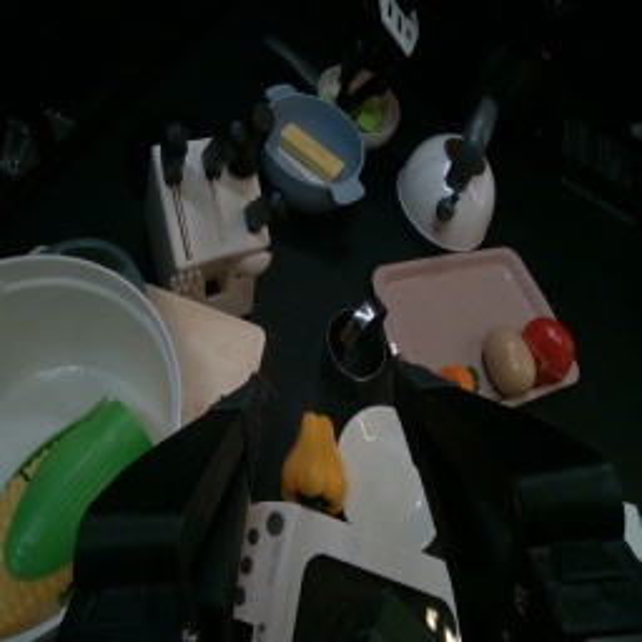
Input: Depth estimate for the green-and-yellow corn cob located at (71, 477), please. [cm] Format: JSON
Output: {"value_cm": 15.4}
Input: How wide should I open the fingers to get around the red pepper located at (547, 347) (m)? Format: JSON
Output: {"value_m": 0.035}
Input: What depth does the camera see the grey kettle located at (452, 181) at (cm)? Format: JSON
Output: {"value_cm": 43.9}
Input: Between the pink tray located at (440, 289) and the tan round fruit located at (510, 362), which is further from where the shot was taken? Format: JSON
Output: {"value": "pink tray"}
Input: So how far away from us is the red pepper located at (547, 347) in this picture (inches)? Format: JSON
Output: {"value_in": 14.8}
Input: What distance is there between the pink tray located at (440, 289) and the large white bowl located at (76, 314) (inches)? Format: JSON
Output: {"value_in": 14.1}
